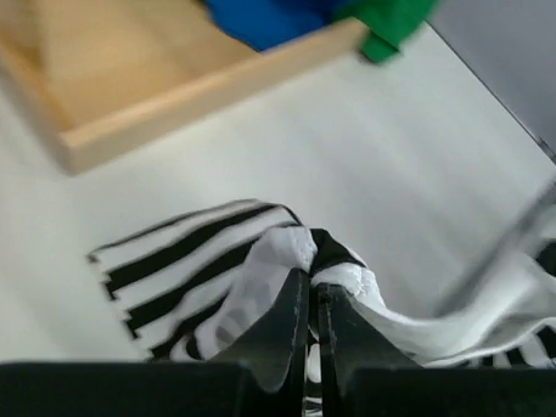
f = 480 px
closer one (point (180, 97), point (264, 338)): point (264, 338)
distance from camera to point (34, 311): 40 cm
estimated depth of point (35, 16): 41 cm
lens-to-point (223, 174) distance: 50 cm
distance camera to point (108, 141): 44 cm
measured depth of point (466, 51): 73 cm
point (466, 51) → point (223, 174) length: 47 cm
